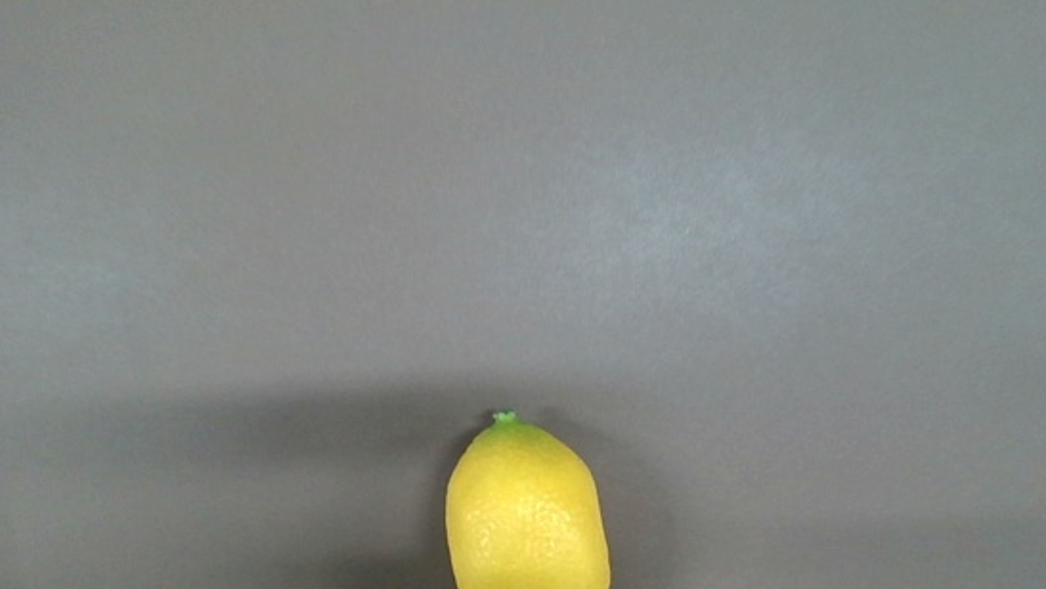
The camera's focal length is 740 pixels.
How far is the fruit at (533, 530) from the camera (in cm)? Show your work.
Actual size ≈ 5.6 cm
Endpoints: (448, 546), (603, 518)
Size in pixels = √((603 - 448)² + (546 - 518)²) = 158 px
Distance = focal length × actual size / size in pixels = 740 × 5.6 / 158 = 26.2 cm
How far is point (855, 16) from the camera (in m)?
0.280
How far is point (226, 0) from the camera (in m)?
0.289
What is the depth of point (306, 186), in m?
0.297
